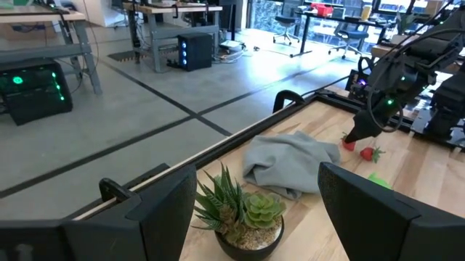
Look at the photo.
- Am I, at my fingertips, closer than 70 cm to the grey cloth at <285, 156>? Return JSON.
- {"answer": true}
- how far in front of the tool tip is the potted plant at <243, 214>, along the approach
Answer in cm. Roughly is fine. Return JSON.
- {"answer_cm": 16}
